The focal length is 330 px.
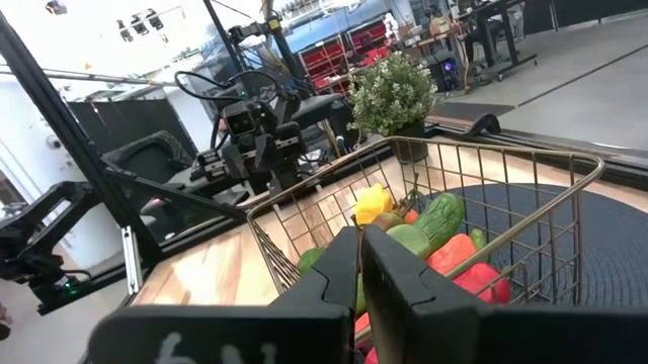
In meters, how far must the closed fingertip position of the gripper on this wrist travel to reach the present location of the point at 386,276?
0.036

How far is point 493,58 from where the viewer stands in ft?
12.262

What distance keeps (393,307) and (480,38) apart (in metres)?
4.334

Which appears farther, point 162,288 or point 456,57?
point 456,57

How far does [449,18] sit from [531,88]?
118.8cm

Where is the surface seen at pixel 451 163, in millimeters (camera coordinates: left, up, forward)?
(-207, 35, 557)

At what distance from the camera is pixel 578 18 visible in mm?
3916

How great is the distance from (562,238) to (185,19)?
14.595 feet

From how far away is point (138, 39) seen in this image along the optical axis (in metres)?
3.783

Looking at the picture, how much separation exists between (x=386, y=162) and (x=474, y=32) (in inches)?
147.57

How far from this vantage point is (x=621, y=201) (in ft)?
1.058

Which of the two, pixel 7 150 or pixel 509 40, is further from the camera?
pixel 509 40

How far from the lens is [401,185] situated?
55.7 cm

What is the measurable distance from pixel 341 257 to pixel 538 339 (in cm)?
4.9

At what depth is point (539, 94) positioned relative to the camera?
288.1 cm

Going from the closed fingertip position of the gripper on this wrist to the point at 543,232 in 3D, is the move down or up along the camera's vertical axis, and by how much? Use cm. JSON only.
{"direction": "down", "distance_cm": 3.0}

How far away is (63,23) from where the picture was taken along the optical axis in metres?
3.461

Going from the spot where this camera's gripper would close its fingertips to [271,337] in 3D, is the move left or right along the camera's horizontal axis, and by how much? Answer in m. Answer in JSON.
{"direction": "left", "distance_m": 0.017}

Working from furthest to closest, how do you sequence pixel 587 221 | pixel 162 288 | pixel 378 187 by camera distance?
pixel 162 288 → pixel 378 187 → pixel 587 221

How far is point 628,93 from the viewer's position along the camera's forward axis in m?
2.318

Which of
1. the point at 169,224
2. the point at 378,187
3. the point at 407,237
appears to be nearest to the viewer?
the point at 407,237

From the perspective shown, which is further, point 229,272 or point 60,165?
point 60,165

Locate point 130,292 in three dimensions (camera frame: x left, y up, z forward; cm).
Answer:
(40.7, -22.4, 66.8)

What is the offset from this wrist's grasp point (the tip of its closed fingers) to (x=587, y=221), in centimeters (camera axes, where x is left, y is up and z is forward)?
(-24.0, -1.9, 20.6)

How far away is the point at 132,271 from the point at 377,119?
0.601 m

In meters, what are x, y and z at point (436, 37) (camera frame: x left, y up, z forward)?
(-1.183, 1.597, 3.577)

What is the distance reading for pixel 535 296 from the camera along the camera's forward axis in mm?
266
